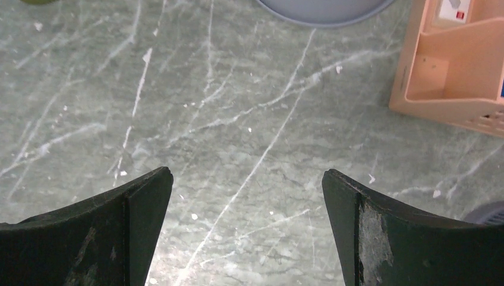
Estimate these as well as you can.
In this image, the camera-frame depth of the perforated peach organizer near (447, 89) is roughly 12 inches.
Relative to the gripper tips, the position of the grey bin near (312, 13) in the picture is higher.
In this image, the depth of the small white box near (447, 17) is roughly 12 inches.
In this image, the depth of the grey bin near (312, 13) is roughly 14 inches.
